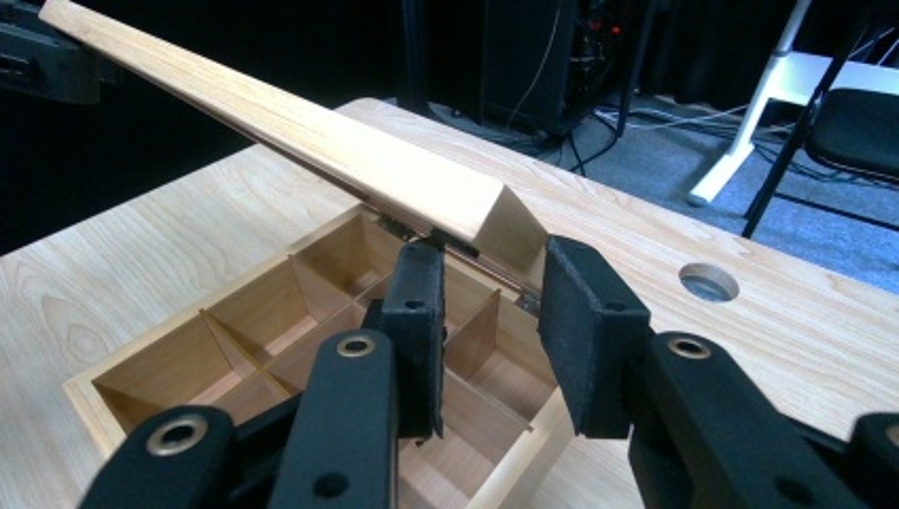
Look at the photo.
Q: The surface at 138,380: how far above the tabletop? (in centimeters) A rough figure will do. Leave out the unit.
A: 5
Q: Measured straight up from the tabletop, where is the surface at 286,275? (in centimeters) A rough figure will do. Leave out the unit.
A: 6
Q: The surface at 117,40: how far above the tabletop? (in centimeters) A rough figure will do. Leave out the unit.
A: 25
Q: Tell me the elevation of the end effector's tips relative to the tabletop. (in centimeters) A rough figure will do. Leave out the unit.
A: 22
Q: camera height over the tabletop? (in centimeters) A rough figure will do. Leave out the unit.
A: 30
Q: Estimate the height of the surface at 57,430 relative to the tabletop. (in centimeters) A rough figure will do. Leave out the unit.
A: 0
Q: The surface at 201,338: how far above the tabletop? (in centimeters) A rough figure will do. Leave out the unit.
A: 5
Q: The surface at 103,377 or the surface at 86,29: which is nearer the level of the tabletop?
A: surface at 103,377
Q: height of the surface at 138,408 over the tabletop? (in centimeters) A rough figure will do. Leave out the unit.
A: 4
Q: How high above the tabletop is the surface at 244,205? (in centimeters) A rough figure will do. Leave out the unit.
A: 0
